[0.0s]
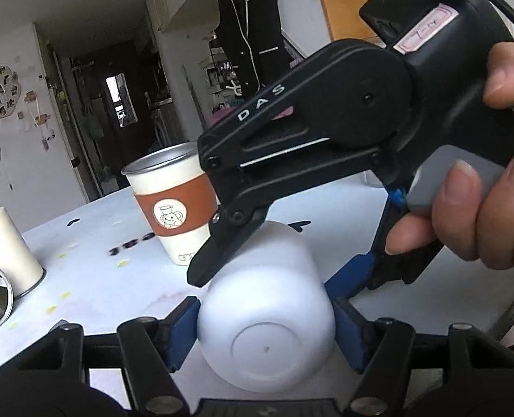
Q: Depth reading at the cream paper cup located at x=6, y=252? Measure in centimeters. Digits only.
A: 33.2
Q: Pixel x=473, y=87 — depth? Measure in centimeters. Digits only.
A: 10.7
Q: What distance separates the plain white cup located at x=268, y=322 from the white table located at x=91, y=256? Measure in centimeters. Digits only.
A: 35.2
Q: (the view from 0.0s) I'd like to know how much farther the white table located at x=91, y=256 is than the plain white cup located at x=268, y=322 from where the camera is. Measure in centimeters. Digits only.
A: 28.1
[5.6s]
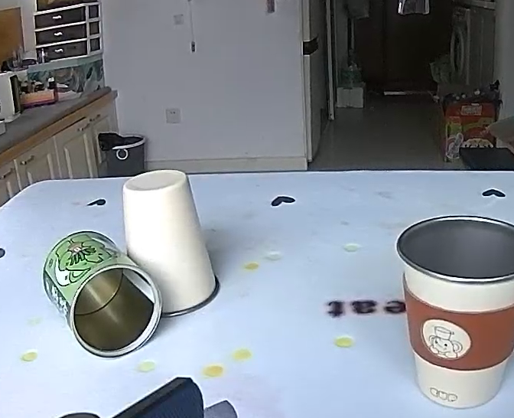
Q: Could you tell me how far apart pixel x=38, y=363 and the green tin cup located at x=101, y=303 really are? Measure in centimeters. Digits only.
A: 7.1
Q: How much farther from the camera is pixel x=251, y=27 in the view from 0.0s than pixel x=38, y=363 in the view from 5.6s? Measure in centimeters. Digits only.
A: 74.7
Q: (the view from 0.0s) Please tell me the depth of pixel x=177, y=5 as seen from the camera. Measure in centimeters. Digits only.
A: 184.5
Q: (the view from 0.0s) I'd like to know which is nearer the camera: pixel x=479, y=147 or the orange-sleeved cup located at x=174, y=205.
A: pixel x=479, y=147
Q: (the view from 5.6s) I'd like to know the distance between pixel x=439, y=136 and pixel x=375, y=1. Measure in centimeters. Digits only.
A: 154.5
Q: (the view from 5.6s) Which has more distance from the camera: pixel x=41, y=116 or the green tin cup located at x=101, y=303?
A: pixel x=41, y=116
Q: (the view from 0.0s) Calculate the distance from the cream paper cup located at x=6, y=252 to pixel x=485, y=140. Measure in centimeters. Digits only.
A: 44.8
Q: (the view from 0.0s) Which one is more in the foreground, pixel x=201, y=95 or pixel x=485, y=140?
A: pixel x=485, y=140
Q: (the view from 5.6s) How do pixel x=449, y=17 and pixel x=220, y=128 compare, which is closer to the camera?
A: pixel x=220, y=128
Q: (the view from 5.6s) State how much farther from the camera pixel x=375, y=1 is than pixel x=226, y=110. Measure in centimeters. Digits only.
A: 137.7
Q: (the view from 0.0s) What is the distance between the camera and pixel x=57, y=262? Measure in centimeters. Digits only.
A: 41.3
